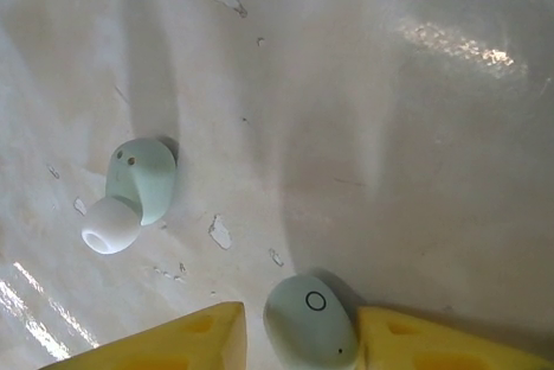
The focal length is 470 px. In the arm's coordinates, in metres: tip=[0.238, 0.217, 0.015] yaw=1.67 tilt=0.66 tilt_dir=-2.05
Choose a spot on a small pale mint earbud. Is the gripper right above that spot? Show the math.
Small pale mint earbud: at (311, 338)
Where the gripper would land: (304, 325)
Error right in the image ≈ 0.005 m
Error up in the image ≈ 0.001 m
Image right, in the arm's axes = (cos(yaw), sin(yaw)) = (cos(1.67), sin(1.67)) = (-0.099, 0.995)
Image up, in the arm's axes = (-sin(yaw), cos(yaw)) = (-0.995, -0.099)
Move = error right × image right + error up × image up = 0.005 × (-0.099, 0.995) + 0.001 × (-0.995, -0.099) = (-0.001, 0.005) m
Goal = tip + move = (0.238, 0.217) + (-0.001, 0.005) = (0.237, 0.222) m
Length of the move = √((-0.001)² + 0.005²) = 0.005 m
Lined up (within 0.02 m)? 0.005 < 0.02, so yes
